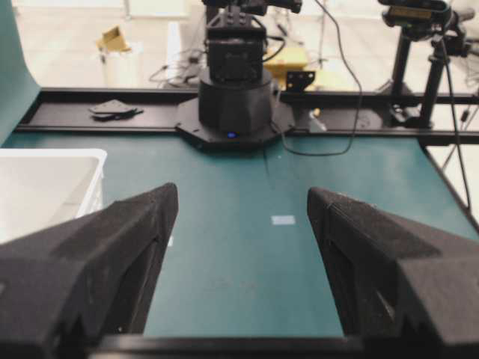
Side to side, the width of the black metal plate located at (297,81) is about 0.052 meters.
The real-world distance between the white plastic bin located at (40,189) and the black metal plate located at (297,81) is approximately 0.573 meters.
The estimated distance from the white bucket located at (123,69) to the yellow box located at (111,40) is 0.147 meters.
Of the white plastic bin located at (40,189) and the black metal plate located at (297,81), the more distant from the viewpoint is the black metal plate.
